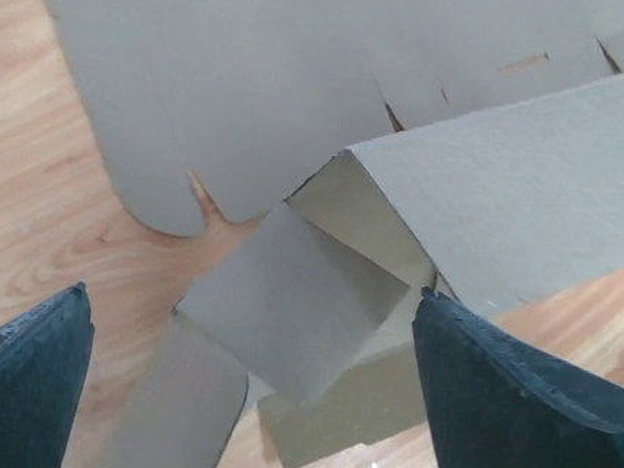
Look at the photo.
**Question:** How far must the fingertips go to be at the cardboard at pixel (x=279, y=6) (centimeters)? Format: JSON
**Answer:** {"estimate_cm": 44.7}

